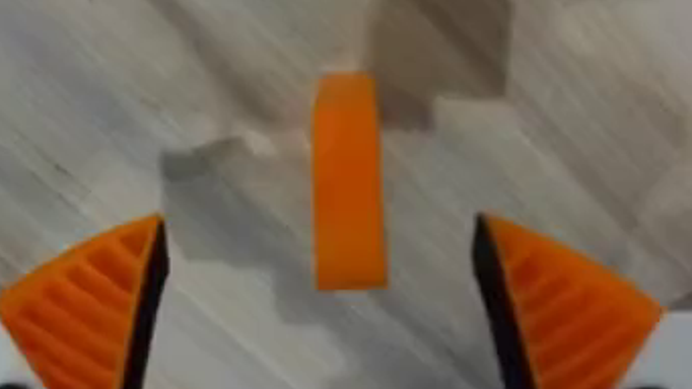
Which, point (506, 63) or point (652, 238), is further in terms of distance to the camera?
point (652, 238)

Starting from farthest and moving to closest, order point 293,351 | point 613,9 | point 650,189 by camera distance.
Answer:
point 293,351
point 650,189
point 613,9

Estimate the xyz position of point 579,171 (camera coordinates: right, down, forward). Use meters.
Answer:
(0.087, -0.009, 0.281)

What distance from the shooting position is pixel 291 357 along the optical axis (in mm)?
312

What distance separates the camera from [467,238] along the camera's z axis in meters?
0.29

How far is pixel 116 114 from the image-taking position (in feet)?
0.90

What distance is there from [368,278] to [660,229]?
0.15 m

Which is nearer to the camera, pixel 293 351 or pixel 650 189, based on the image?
pixel 650 189

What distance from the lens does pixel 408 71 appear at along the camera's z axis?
10.53 inches

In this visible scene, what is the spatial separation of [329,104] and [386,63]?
4.4 centimetres

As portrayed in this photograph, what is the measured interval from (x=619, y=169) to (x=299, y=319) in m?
0.14

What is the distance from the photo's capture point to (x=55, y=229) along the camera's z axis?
11.48 inches

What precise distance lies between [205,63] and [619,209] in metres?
0.16

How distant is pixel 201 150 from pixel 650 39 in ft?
0.54

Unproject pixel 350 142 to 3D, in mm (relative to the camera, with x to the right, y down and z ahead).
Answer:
(1, -15, 212)

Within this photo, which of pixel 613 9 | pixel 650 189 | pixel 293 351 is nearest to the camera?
pixel 613 9

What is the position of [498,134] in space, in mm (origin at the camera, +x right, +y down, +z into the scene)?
(56, -22, 276)

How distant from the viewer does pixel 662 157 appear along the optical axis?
27.8 cm

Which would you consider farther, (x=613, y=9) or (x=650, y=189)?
(x=650, y=189)

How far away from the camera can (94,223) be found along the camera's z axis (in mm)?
290

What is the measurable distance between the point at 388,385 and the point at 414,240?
6.9cm

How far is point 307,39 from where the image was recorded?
263 mm

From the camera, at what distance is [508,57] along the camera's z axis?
0.871ft
